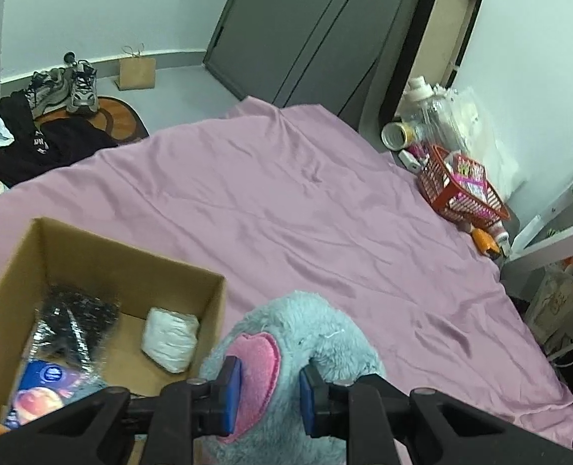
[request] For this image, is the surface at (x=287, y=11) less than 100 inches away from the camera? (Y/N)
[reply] Y.
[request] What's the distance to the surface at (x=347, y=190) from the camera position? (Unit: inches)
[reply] 21.2
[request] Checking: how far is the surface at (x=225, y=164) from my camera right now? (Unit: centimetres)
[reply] 47.4
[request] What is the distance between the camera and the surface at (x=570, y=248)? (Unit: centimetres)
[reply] 54.0
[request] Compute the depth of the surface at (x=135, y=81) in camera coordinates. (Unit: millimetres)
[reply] 1258
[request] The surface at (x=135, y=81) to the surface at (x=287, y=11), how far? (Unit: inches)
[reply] 24.6
